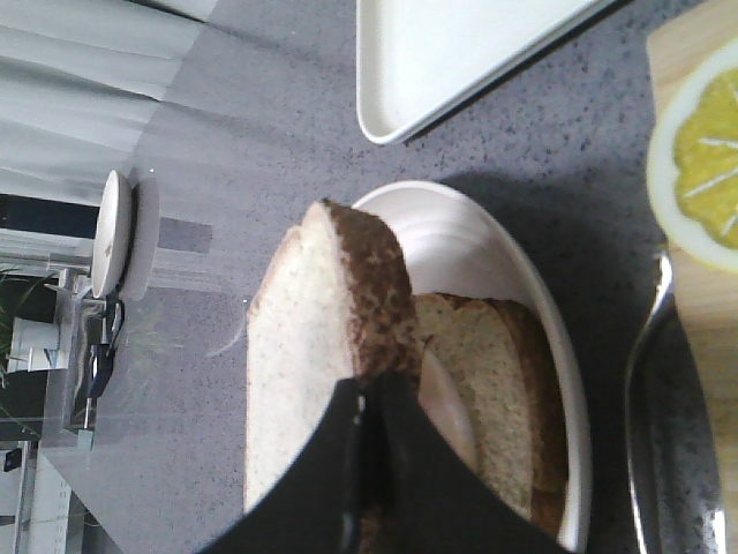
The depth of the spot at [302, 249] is 17 cm.
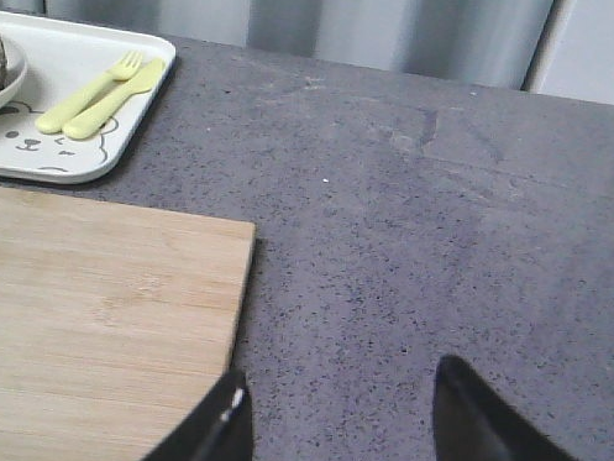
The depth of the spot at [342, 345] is 36 cm.
